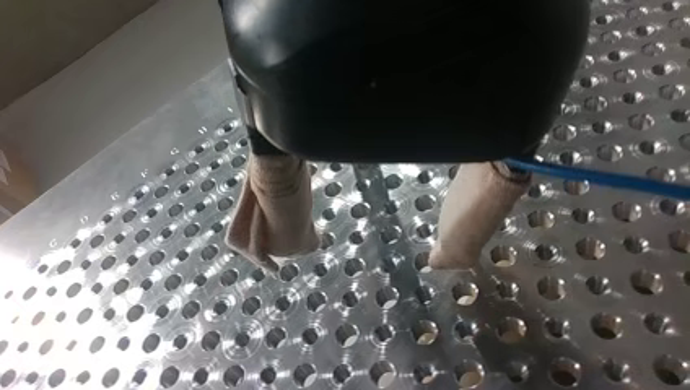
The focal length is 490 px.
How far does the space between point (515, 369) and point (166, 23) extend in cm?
224.7

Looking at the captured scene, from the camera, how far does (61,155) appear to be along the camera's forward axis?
1681mm

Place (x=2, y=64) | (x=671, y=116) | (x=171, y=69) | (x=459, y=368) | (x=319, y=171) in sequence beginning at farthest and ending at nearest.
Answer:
(x=2, y=64)
(x=171, y=69)
(x=319, y=171)
(x=671, y=116)
(x=459, y=368)

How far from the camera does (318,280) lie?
0.648ft

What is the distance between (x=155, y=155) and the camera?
287 millimetres

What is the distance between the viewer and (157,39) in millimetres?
2008

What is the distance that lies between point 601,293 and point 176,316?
163 mm

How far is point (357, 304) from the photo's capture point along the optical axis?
0.185m

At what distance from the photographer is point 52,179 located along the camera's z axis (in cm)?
159.7

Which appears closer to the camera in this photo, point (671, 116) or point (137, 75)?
point (671, 116)

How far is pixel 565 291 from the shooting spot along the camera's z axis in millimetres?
163

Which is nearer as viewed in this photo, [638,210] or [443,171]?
[638,210]

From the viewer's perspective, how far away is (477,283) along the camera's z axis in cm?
17.5

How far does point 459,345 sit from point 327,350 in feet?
0.153

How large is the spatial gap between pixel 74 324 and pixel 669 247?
9.50 inches

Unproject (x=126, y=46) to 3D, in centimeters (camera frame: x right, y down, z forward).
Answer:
(-93.5, -68.4, 206.8)

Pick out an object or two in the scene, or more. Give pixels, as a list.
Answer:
- cable (604, 177)

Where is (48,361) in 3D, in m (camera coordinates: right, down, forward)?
(-0.133, 0.066, 0.217)
